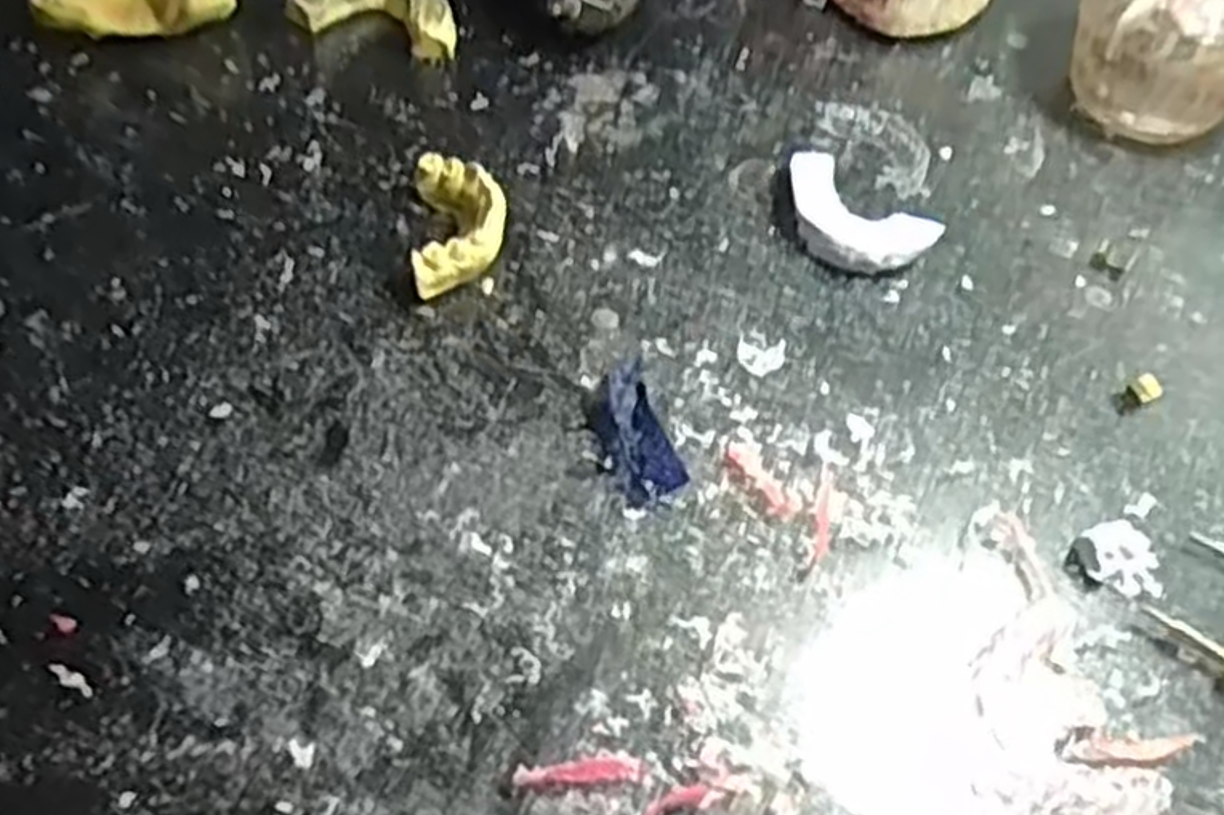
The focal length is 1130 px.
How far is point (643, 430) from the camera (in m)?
0.328
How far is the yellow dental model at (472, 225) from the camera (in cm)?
35.7
